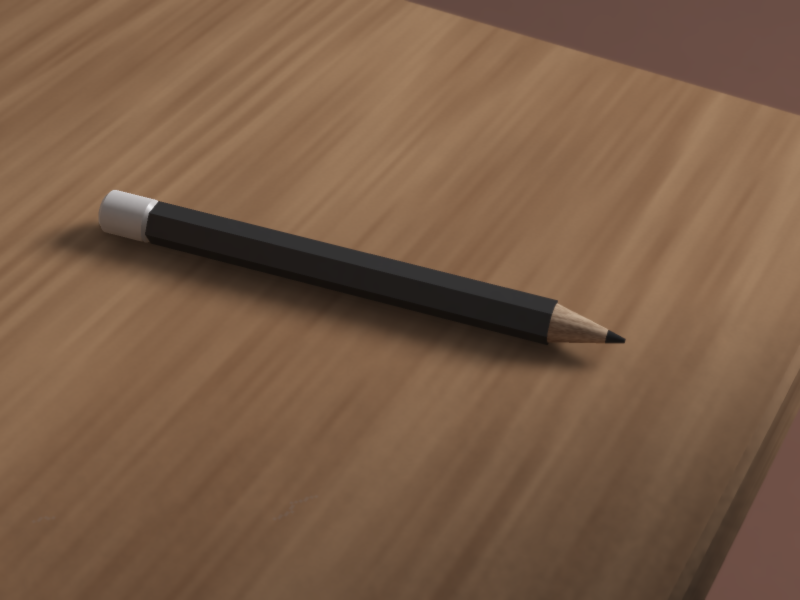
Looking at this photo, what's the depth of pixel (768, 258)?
37.1 cm
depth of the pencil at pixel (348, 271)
34.8 cm
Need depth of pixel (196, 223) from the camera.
35.6 cm
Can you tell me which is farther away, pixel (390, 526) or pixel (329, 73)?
Pixel (329, 73)
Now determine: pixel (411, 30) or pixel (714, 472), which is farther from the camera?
Pixel (411, 30)
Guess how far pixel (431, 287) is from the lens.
34.3 cm
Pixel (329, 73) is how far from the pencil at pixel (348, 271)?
9.7 cm
